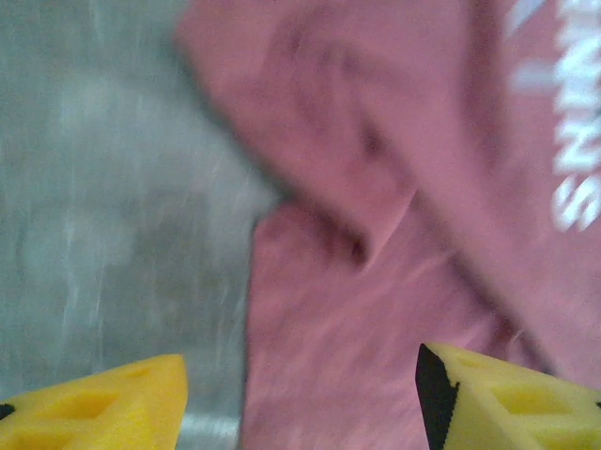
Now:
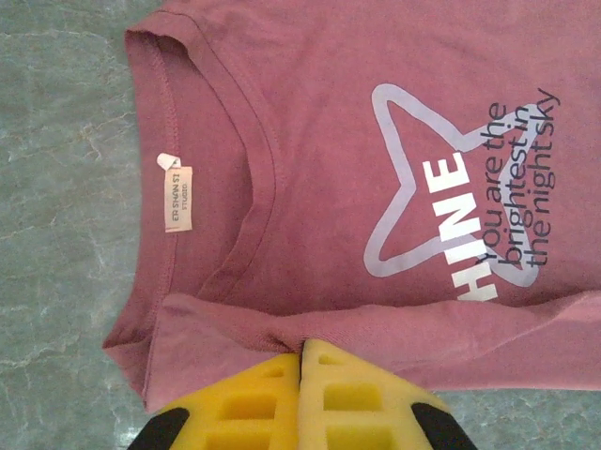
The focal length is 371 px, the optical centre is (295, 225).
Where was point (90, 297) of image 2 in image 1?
[68, 79]
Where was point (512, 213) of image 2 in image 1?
out of view
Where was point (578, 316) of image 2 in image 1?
out of view
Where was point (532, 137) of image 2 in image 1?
out of view
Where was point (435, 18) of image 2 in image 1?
out of view
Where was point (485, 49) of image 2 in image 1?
out of view
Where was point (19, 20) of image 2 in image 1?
out of view
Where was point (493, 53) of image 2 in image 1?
out of view
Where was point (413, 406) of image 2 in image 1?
on the gripper
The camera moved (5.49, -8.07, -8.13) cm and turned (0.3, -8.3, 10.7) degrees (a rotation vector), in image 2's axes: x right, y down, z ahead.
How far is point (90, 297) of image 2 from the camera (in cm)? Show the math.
Match in image 1: (68, 79)
Lens distortion: small
Corrected for the turn = (68, 79) rotated by (-0.3, 8.3, -10.7) degrees = (116, 129)
Parallax in y = 129 - 297 = -168 px
Pixels from centre = 129 - 225 = -96 px
Depth = (focal length × move down - pixels from centre × move ahead) / parallax = (371 × (-8.07) - (-96) × (-8.13)) / (-168) = (-2993.97 - 780.48) / (-168) = -3774.45 / (-168) = 22.5 cm
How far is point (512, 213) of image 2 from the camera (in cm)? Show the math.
Match in image 1: out of view, so can't triangulate
Estimated depth ≈ 27.4 cm
